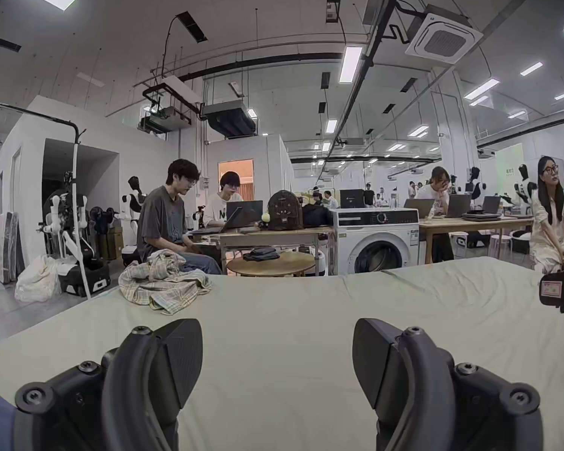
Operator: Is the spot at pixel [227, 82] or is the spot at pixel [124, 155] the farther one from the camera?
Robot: spot at pixel [227, 82]
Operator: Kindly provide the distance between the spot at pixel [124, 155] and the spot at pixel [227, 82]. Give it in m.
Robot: 3.70
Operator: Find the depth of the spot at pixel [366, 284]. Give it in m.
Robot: 0.77
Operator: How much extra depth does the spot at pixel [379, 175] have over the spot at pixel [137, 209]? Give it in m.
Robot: 4.43
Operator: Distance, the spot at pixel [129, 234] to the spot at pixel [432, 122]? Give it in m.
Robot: 9.19
